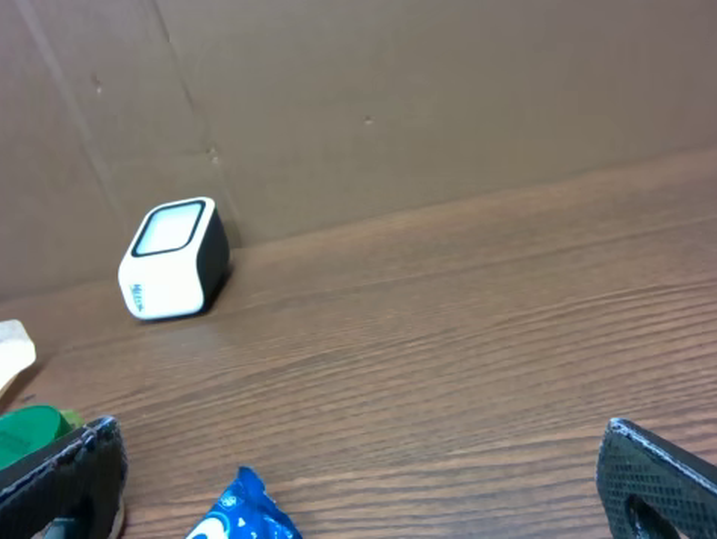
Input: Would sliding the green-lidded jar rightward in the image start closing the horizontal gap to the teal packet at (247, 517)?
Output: yes
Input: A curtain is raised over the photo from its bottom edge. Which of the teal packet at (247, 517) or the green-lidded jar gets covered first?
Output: the teal packet
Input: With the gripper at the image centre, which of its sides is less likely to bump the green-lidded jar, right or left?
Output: right
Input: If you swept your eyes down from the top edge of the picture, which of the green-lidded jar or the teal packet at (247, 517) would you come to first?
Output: the green-lidded jar
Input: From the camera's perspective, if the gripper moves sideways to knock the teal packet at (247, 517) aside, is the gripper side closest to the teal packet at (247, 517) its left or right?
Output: left
